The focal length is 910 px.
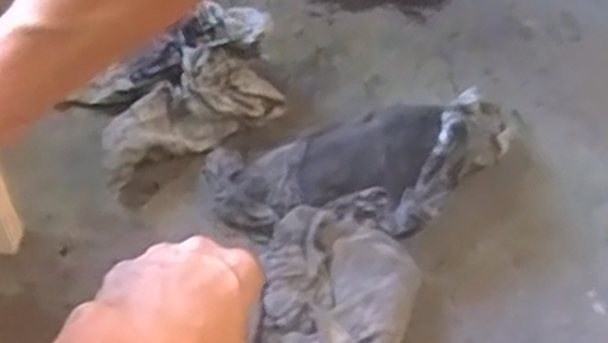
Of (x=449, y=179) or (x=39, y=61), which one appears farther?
(x=449, y=179)

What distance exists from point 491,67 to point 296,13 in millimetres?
178

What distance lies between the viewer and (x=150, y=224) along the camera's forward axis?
68.1 cm

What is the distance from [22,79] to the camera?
1.528 feet

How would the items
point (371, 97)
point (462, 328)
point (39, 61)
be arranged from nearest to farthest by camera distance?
1. point (39, 61)
2. point (462, 328)
3. point (371, 97)

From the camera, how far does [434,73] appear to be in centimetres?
78.1

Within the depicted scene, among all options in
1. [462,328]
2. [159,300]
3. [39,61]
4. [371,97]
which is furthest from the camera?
[371,97]

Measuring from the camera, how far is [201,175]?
27.94 inches

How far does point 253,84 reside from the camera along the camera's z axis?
0.711 metres

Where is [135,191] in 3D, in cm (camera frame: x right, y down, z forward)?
(-13.1, 1.5, 70.5)

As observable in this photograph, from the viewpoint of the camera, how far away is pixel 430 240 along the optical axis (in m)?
0.685

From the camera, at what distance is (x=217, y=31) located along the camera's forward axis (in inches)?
27.85

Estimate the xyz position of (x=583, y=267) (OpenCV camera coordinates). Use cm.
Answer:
(21.4, 7.3, 69.7)

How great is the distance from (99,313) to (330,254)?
26.9 cm

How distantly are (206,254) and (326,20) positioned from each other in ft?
1.303

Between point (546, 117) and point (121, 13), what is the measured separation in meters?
0.421

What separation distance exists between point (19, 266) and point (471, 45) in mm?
423

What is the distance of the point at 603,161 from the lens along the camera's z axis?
0.741 m

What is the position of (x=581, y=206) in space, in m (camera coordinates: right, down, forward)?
(0.221, 0.028, 0.724)

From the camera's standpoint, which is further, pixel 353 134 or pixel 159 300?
pixel 353 134

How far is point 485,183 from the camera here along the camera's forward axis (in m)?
0.715

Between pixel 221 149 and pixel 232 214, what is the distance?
69 mm

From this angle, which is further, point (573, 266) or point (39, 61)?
point (573, 266)
